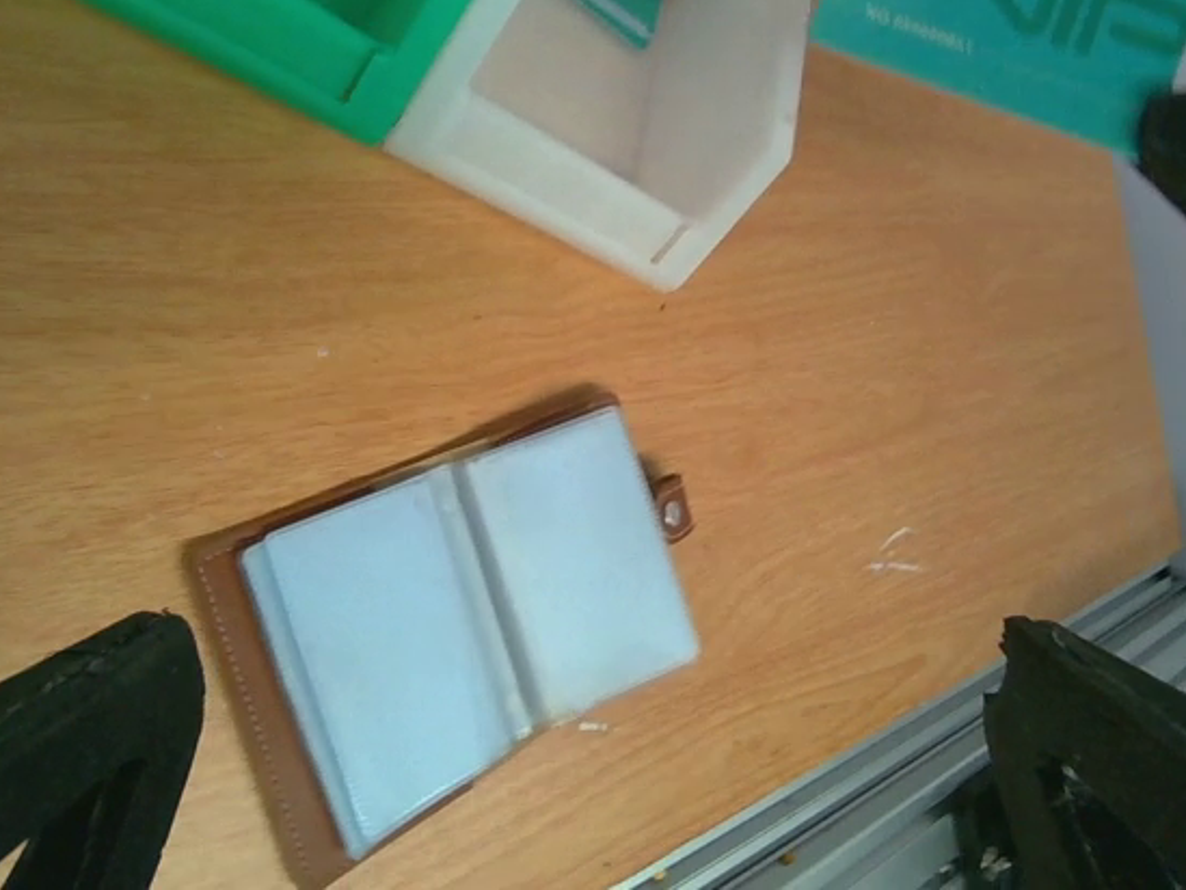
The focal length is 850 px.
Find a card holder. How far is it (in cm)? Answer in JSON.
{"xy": [500, 603], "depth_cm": 28.1}
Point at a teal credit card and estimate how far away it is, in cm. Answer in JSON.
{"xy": [1018, 5], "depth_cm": 20.3}
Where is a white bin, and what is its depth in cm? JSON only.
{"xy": [634, 154], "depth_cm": 35.0}
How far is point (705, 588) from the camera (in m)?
0.346
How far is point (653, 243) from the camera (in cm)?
30.0
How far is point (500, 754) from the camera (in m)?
0.273
